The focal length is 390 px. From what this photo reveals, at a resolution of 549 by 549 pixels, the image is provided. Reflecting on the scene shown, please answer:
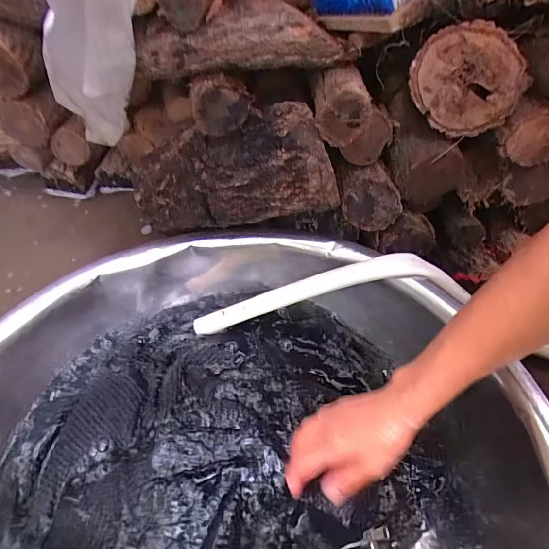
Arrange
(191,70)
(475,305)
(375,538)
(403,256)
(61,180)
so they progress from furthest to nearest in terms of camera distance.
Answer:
(61,180), (403,256), (191,70), (375,538), (475,305)

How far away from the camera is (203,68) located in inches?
18.34

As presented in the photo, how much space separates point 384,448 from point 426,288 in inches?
8.65

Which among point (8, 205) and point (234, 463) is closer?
point (234, 463)

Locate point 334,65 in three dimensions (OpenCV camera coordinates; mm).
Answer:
(74, -260, 481)

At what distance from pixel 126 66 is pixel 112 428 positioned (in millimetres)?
426

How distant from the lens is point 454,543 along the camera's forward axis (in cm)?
40.6

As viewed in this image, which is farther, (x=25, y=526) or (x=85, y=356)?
(x=85, y=356)

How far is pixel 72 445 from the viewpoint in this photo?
468mm

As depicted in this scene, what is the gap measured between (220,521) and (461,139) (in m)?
0.53

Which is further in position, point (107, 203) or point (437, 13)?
point (107, 203)

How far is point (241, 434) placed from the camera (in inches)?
18.61

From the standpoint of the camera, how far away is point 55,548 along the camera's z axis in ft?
1.31

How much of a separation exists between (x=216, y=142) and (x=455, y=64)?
299 millimetres

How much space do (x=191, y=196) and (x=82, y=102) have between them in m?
0.18

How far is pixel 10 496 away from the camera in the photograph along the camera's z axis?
1.414ft

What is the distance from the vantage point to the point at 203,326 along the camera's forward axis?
57.5cm

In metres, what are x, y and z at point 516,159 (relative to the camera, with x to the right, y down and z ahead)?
(0.320, -0.152, 0.511)

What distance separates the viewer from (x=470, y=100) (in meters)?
0.47

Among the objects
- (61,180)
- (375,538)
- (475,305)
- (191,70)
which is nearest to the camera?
(475,305)

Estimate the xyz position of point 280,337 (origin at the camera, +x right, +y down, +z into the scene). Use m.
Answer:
(0.009, 0.094, 0.574)

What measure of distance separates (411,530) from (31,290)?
0.72 m

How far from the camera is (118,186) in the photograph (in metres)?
0.92
